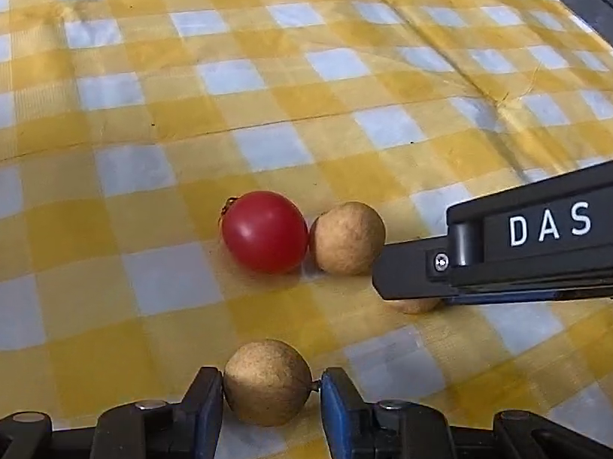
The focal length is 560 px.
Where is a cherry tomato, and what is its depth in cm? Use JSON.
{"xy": [265, 233], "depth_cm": 19.3}
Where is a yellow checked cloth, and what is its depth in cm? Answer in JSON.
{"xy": [34, 111], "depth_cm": 23.9}
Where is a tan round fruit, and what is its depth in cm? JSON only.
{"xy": [268, 378], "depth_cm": 14.8}
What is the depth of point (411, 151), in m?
0.26
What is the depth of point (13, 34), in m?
0.28
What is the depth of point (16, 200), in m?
0.21
